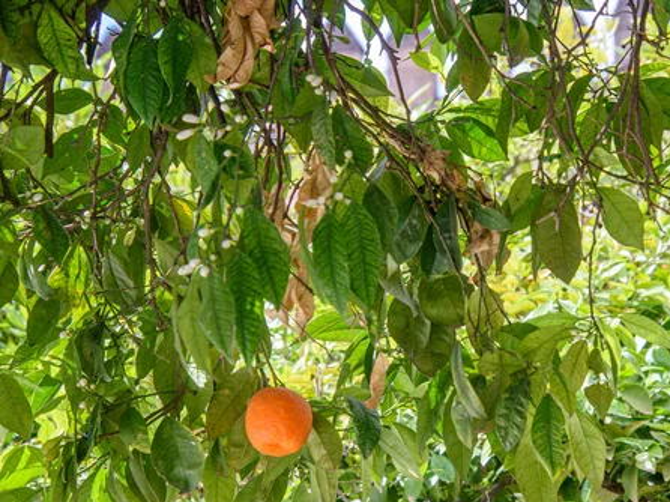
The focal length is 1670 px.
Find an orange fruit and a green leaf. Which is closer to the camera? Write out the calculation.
Orange fruit: at (278, 421), depth ≈ 173.5 cm
Green leaf: at (247, 304), depth ≈ 141.4 cm
Depths: 141.4 < 173.5
Answer: green leaf
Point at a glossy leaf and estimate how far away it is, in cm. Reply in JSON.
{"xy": [178, 454], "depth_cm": 181.8}
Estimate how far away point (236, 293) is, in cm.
141.8
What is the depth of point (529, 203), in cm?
193.7
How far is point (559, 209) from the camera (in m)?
1.844
